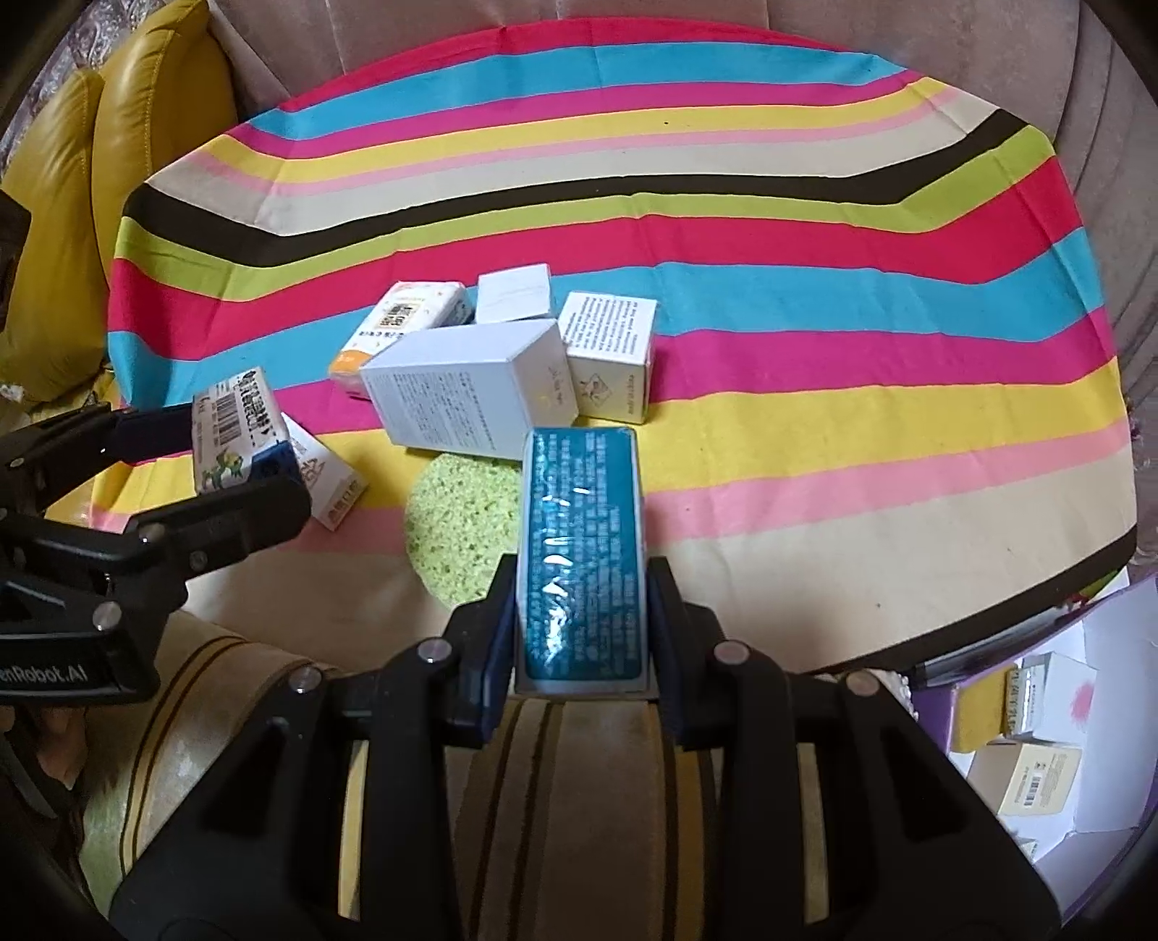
[request] How far should the jaws open to grab the teal foil-wrapped box seen at (580, 550)?
[A] 0.004 m
[B] 0.008 m
[C] 0.029 m
[D] 0.015 m
[reply] C
[request] Looking at this photo, what's the depth of the green sponge?
[A] 0.167 m
[B] 0.092 m
[reply] A
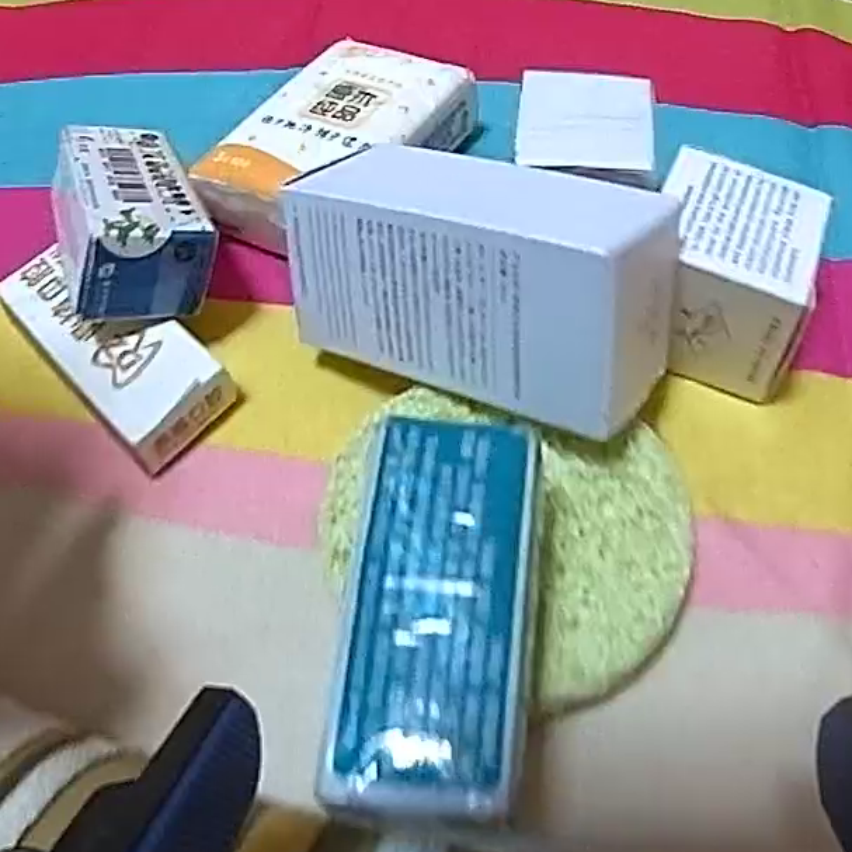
[request] Looking at this photo, what's the depth of the teal foil-wrapped box seen at (430, 709)?
[A] 0.050 m
[B] 0.081 m
[C] 0.131 m
[reply] C
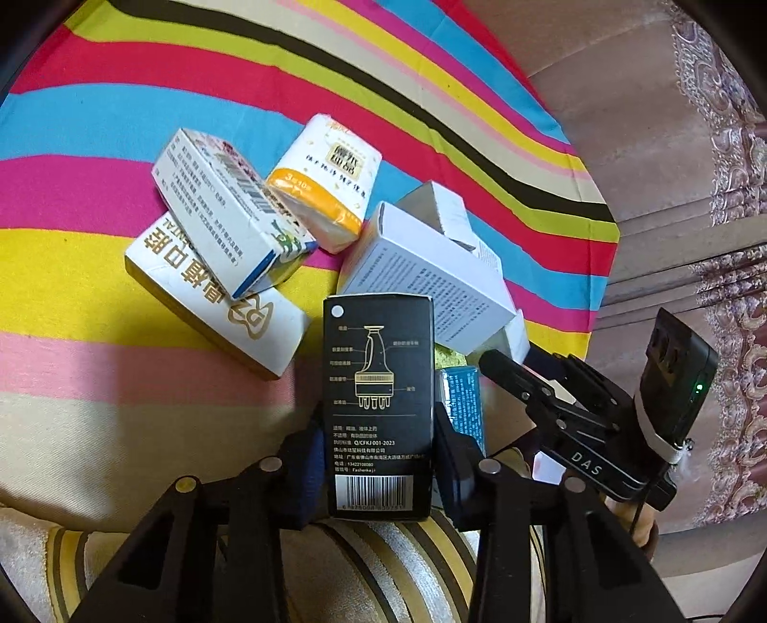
[request] Looking at this photo, what's the depth of the black box?
[A] 0.068 m
[B] 0.049 m
[C] 0.035 m
[D] 0.096 m
[reply] D
